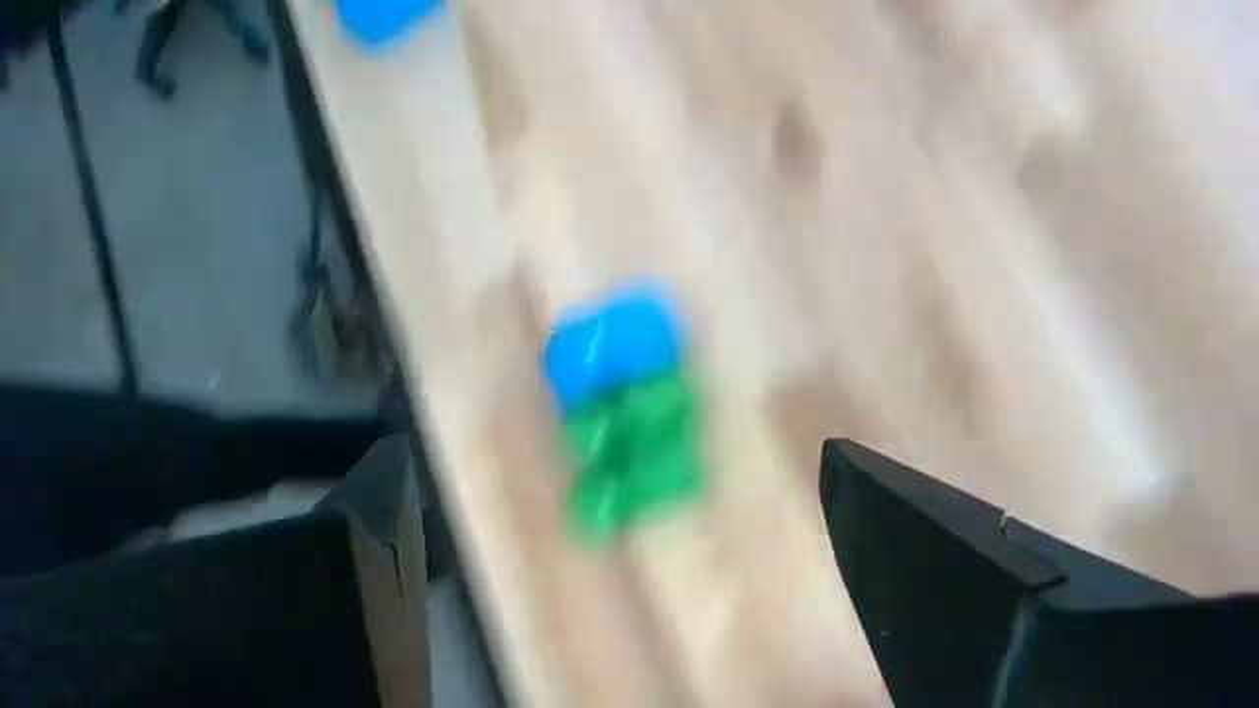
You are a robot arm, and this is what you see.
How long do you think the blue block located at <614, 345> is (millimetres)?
68
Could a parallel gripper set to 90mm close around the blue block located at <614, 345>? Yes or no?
yes
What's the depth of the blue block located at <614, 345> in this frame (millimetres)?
283
